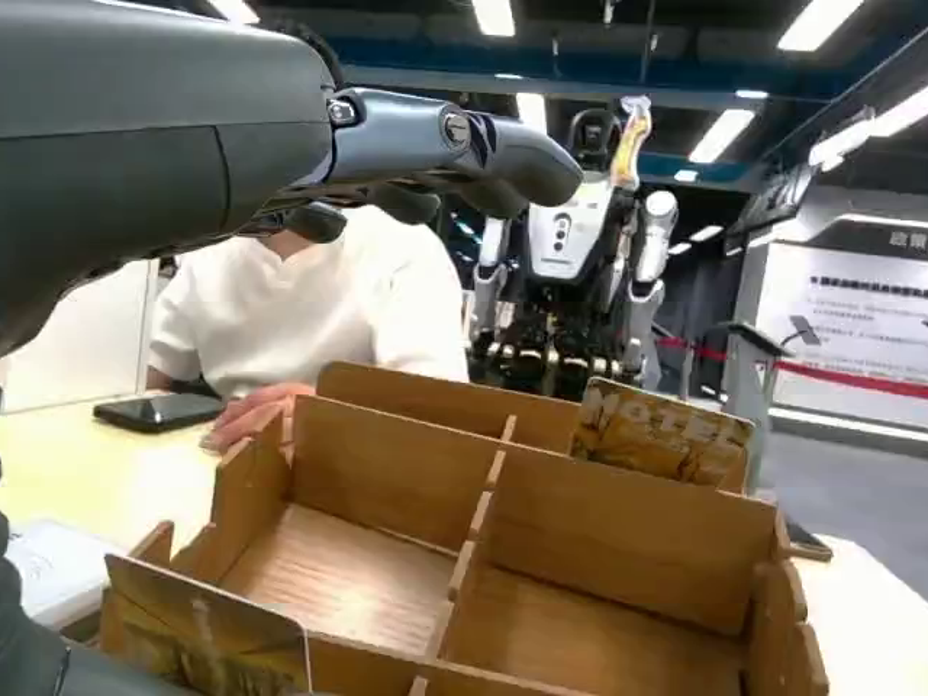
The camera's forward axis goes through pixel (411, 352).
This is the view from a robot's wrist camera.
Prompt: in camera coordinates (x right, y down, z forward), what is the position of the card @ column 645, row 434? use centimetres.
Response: [8.1, 2.8, 21.8]

